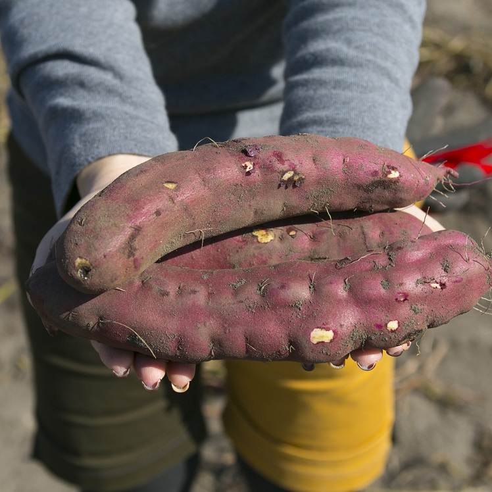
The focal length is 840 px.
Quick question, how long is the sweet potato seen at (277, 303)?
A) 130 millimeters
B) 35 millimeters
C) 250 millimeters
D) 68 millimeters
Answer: C)
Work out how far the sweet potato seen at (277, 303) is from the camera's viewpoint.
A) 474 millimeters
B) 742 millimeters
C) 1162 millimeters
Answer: A)
